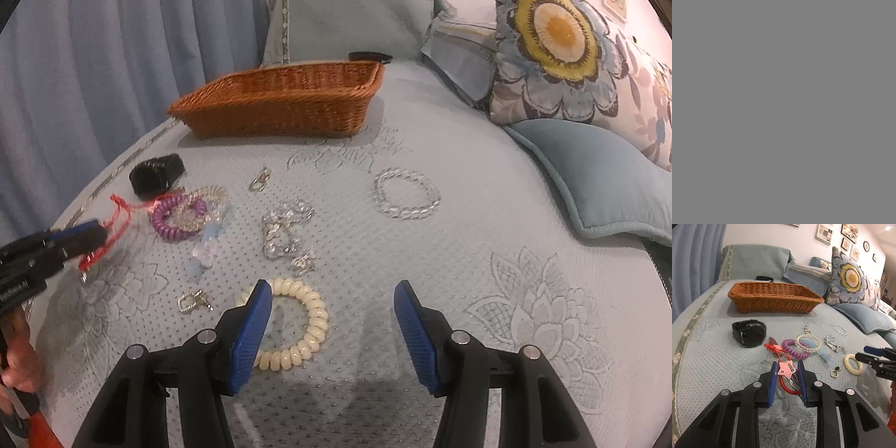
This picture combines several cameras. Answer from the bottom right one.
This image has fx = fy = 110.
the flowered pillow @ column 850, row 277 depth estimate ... 44.2 centimeters
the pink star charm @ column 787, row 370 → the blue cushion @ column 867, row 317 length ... 53.0 centimeters
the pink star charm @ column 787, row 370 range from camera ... 11.2 centimeters
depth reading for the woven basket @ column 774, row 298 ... 25.1 centimeters
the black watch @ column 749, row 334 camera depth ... 17.6 centimeters
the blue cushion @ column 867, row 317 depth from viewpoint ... 40.7 centimeters
